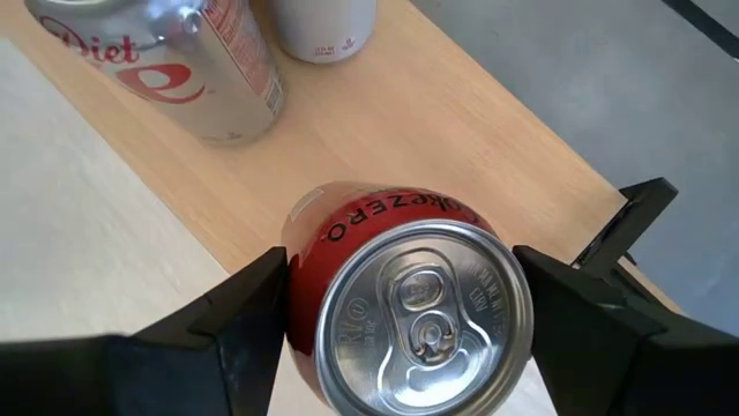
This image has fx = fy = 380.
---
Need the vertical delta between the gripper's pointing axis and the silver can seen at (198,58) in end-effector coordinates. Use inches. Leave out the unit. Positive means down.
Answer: -2.3
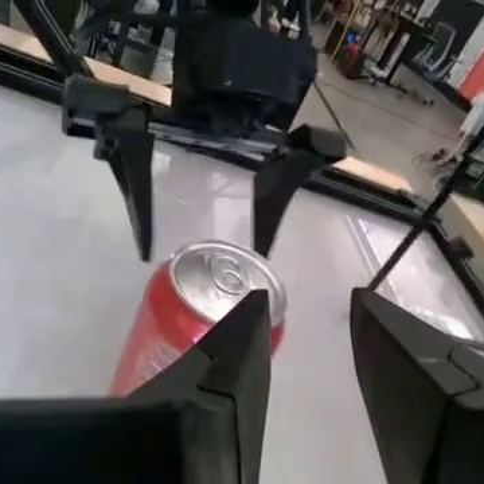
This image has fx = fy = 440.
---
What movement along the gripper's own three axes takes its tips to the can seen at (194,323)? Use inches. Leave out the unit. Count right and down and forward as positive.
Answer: -1.6, 1.3, 1.9
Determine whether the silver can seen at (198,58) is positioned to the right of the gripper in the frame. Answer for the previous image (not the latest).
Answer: no
